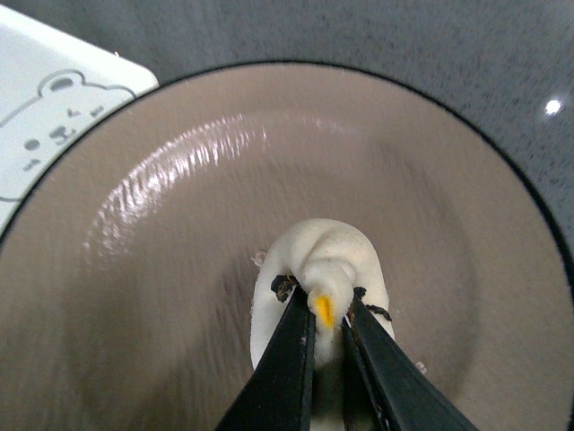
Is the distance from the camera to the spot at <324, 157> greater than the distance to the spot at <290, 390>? yes
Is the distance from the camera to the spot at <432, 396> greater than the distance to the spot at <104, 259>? no
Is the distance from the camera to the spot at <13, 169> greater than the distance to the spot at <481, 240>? yes
